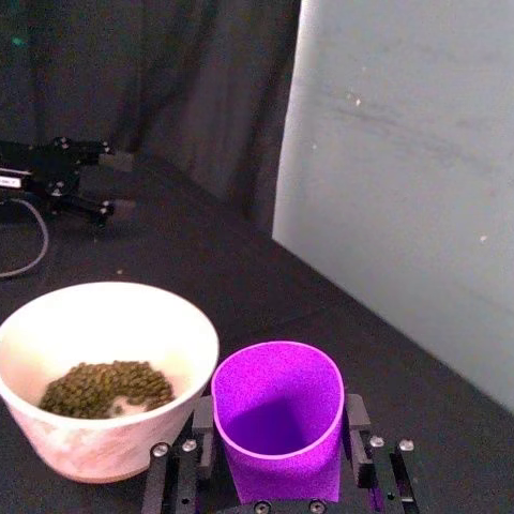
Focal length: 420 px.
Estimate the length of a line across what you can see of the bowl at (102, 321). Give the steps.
Real size ≈ 13.0 cm
Edge pixels: (29, 441), (175, 295)
Size in pixels = √((175 - 29)² + (441 - 295)²) = 206 px
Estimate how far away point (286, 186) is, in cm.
102.3
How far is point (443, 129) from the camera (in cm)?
68.7
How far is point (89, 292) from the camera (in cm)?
30.8
